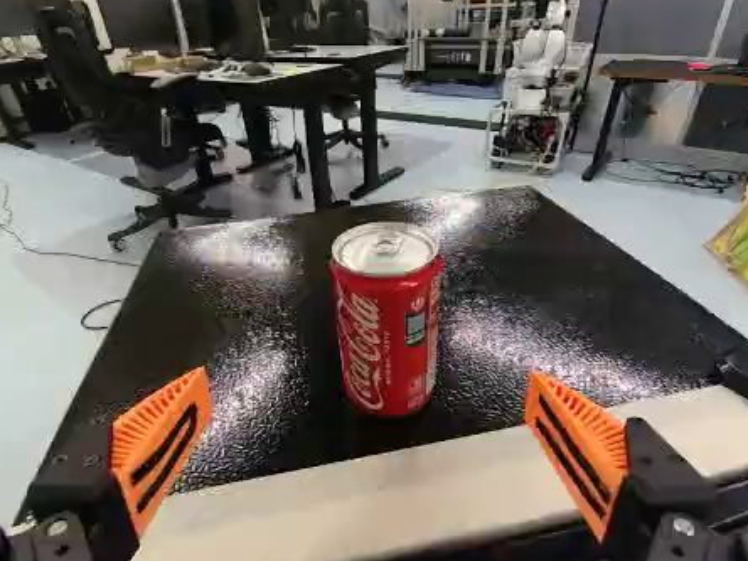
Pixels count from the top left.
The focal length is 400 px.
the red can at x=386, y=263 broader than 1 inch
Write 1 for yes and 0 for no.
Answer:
1
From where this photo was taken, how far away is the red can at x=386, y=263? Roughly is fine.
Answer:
Approx. 0.19 metres.
